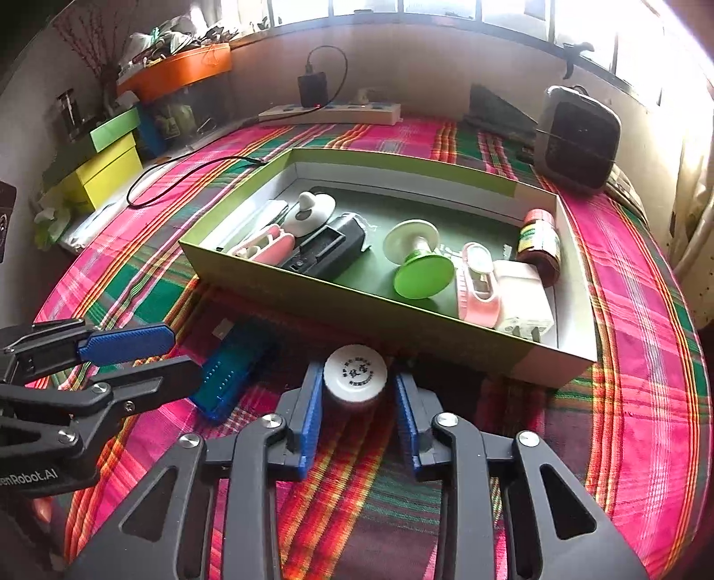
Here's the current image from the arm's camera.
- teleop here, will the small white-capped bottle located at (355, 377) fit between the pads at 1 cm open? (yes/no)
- No.
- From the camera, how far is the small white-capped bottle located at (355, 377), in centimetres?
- 11.0 cm.
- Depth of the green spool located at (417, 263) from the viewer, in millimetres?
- 129 mm.
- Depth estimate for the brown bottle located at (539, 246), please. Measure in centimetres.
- 13.5 cm.
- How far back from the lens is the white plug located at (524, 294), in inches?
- 5.0 in.
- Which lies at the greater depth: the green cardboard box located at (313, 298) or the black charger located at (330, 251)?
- The black charger.
